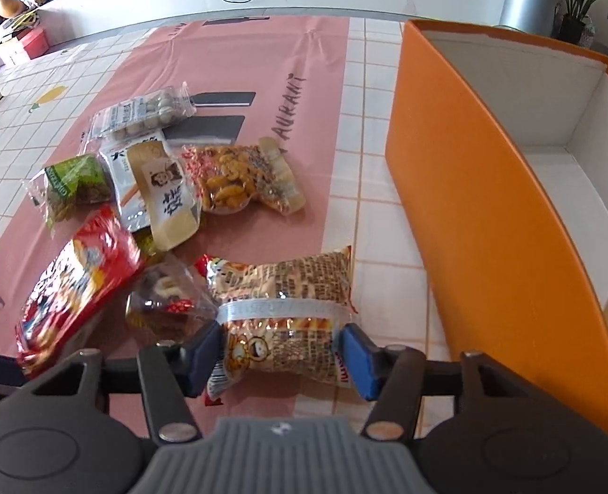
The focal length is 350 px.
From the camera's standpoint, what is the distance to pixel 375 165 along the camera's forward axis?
0.871 feet

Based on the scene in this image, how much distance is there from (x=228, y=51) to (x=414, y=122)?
286 millimetres

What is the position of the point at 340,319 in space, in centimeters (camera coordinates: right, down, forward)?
(1.5, 3.0, 14.6)

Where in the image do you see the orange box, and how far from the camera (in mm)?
(476, 213), 144 mm

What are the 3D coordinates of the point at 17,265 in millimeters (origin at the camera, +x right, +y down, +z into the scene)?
(-242, 16, 226)

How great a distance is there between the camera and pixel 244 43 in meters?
0.381

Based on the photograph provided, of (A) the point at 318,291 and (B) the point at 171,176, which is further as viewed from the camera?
(B) the point at 171,176

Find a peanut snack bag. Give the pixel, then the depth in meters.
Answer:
(288,297), 0.145 meters

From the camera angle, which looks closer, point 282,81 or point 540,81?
point 540,81

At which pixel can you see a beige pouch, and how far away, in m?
(168,198), 0.227 m

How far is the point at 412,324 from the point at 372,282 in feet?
0.119

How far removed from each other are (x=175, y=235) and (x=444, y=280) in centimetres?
16.1

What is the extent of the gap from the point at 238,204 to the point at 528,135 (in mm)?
258

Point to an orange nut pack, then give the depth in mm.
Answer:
(236, 180), 225 mm

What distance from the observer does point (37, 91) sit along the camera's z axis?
38.8cm

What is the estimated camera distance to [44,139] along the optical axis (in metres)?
0.317

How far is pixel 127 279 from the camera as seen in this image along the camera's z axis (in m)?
0.183

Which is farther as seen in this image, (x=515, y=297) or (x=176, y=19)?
(x=176, y=19)

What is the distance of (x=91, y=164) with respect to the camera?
0.249 meters

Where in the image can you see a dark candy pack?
(165, 302)

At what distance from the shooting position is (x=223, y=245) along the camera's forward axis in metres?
0.231

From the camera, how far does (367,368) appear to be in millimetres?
102

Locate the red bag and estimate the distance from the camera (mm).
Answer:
(76, 288), 178 mm
